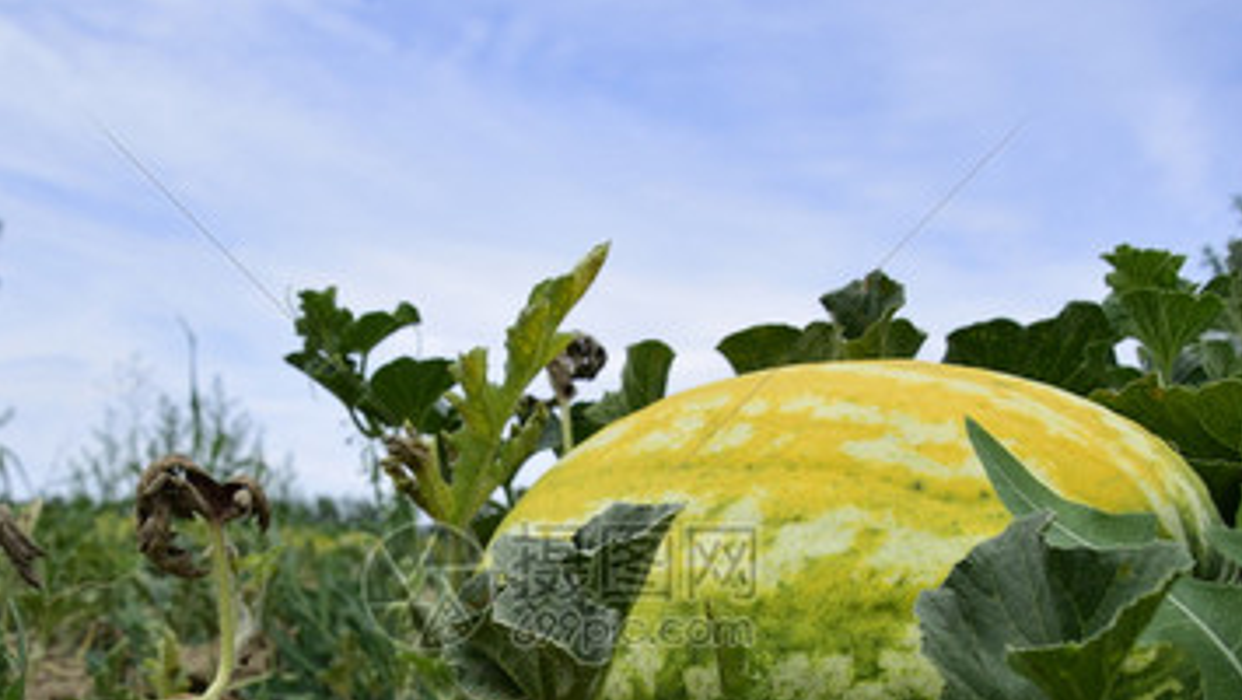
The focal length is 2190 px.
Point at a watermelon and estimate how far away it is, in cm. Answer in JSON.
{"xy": [827, 530], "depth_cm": 91.4}
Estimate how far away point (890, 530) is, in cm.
91.0
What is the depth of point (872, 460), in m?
0.936
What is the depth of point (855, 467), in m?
0.934
